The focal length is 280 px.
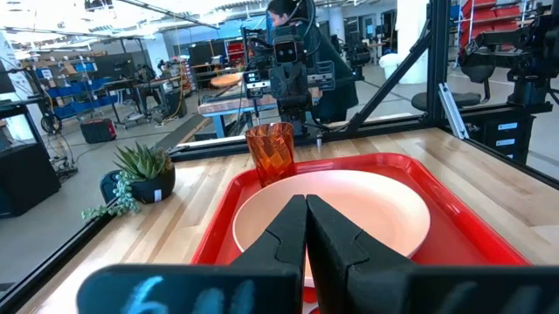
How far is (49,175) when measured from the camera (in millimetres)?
3150

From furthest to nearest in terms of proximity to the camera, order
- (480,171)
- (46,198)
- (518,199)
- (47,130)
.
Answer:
(47,130) → (46,198) → (480,171) → (518,199)

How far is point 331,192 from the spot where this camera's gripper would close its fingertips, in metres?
0.365

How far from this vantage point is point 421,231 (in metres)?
0.324

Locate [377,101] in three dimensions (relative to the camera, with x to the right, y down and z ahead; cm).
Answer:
(24.7, -14.8, 72.3)

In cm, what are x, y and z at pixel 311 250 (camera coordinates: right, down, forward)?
(0.9, 2.9, 8.9)

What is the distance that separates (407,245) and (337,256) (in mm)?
295

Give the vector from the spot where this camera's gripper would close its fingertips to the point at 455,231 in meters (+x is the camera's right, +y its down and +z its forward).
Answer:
(0.214, 0.074, 0.252)

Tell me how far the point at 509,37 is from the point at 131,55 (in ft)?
17.663

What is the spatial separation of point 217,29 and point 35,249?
402.6 centimetres

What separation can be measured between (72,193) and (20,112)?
1377mm

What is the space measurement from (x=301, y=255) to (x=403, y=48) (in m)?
4.718

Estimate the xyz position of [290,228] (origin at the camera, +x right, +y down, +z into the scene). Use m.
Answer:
(0.002, 0.018, 0.075)

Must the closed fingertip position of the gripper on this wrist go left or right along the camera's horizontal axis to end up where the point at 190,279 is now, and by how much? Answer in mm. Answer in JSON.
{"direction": "left", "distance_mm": 21}

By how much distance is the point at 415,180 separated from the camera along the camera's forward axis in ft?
1.636

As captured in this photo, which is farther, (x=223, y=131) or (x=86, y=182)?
(x=86, y=182)

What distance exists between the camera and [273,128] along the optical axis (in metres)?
0.533

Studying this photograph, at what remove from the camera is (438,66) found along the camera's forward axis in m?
0.676

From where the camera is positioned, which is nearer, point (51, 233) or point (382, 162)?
point (382, 162)

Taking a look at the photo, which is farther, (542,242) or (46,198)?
(46,198)

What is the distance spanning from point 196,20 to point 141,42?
1014mm

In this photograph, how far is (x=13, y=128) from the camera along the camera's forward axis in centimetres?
352.5

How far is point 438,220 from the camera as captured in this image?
0.388 meters

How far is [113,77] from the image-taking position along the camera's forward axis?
15.991 ft

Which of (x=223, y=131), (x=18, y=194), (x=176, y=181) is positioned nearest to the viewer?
(x=176, y=181)

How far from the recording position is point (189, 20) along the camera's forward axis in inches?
185.91

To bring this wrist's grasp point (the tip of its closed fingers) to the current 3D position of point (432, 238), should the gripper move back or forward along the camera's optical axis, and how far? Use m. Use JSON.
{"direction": "forward", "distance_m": 0.247}
